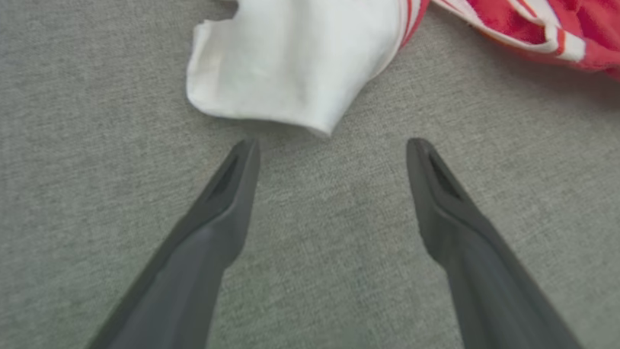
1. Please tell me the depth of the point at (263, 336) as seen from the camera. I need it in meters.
I'd say 0.112 m.
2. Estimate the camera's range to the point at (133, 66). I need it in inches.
Maybe 5.1 in.
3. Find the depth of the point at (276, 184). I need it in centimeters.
12.6 cm from the camera.
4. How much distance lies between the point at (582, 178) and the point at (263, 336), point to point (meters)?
About 0.139 m, straight-line.
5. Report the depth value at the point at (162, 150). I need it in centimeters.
About 12.2 cm.
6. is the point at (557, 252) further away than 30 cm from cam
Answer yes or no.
No
